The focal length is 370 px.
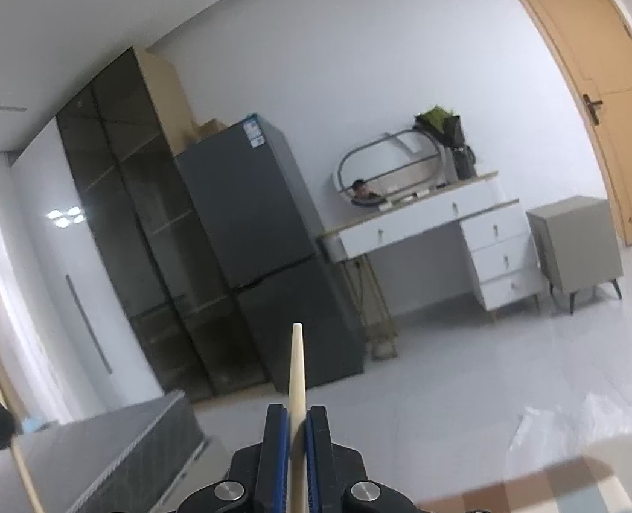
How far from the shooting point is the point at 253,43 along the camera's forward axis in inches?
85.58

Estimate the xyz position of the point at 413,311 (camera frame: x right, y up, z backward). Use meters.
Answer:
(0.609, -0.330, -2.240)

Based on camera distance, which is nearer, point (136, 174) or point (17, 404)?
point (136, 174)

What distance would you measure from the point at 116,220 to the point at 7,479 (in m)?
1.595

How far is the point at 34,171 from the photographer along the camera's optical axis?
2142mm

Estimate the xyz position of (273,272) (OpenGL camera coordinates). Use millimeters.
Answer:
(-206, -76, -1788)

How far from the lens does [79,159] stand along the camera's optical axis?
2.036 meters

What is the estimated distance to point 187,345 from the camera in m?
2.071

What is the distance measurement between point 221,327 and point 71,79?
1977mm

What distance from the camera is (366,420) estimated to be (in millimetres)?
1353

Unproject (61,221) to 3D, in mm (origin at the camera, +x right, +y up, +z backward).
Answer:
(-1735, 315, -2138)

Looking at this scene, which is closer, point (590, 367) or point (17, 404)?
point (590, 367)

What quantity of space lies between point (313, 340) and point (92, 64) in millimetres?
2251

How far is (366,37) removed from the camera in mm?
2035

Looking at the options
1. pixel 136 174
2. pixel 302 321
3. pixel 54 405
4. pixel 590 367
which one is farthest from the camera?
pixel 54 405

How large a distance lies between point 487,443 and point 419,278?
1.358 meters

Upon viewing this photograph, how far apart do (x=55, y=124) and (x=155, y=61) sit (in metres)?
0.835

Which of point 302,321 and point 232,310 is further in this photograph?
point 232,310

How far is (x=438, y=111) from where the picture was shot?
1836 mm

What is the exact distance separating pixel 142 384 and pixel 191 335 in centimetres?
58.5

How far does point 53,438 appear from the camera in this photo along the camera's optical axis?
3.700ft

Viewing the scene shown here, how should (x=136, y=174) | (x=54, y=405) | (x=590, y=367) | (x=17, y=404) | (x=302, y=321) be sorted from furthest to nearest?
(x=17, y=404)
(x=54, y=405)
(x=136, y=174)
(x=302, y=321)
(x=590, y=367)

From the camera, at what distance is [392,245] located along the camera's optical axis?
2.219 metres
